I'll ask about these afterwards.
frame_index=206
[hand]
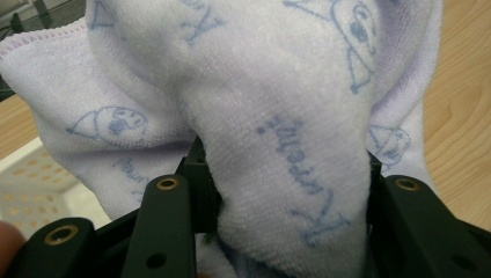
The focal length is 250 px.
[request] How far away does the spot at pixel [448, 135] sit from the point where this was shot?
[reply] Approximately 11.7 inches
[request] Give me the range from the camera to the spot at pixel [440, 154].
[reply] Approximately 11.5 inches
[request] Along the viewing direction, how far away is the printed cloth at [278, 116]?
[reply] Approximately 2.5 inches
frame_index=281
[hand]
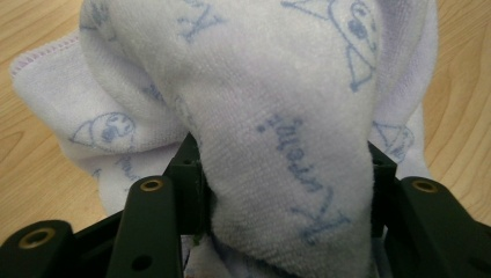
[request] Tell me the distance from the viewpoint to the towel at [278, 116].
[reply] Approximately 2.6 inches
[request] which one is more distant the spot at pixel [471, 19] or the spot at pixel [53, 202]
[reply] The spot at pixel [471, 19]
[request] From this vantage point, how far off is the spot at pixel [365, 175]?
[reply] Approximately 2.7 inches
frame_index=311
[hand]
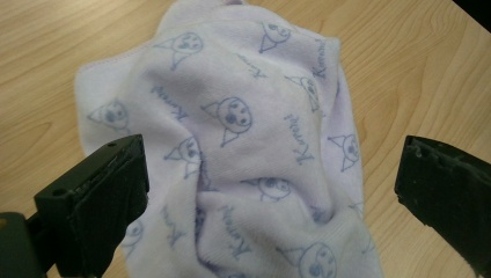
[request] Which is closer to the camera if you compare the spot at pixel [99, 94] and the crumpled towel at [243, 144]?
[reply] The crumpled towel at [243, 144]
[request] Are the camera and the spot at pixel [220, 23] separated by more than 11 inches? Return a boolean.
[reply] False
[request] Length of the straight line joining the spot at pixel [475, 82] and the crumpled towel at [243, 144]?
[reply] Approximately 10.6 inches
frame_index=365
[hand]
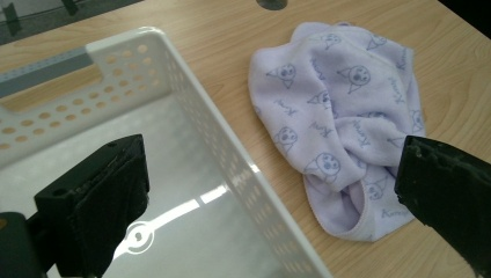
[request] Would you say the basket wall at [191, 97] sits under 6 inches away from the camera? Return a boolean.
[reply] False
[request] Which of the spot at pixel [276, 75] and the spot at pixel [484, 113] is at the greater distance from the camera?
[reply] The spot at pixel [484, 113]
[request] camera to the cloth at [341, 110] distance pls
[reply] Approximately 9.7 inches
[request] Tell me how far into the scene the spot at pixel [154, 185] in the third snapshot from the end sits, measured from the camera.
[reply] Approximately 2.9 inches
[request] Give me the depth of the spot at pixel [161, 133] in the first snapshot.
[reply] Approximately 3.7 inches
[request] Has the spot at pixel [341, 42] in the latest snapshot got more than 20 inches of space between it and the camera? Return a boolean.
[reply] False
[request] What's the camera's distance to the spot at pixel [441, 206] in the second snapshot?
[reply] Approximately 2.5 inches
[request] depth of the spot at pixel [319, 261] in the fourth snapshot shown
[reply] Approximately 6.1 inches
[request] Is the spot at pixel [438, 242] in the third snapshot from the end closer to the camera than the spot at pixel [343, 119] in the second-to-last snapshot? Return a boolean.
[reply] True
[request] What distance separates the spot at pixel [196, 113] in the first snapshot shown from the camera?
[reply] Approximately 2.8 inches
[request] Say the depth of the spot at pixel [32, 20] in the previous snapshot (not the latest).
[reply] Approximately 8.3 inches
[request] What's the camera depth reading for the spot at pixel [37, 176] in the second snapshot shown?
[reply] Approximately 5.9 inches
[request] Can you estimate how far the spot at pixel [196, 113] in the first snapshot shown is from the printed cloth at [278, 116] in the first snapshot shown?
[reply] Approximately 1.0 inches
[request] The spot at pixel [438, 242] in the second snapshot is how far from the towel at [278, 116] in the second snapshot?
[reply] Approximately 1.7 inches
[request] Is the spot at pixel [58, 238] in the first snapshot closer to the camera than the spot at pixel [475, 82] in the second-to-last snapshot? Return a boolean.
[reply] True
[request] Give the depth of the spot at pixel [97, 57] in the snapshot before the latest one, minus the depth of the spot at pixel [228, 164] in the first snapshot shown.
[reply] 5.4 inches
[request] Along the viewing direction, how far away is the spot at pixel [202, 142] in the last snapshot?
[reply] Approximately 10.7 inches
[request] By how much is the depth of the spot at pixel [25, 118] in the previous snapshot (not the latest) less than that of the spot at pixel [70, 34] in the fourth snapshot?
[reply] 5.3 inches
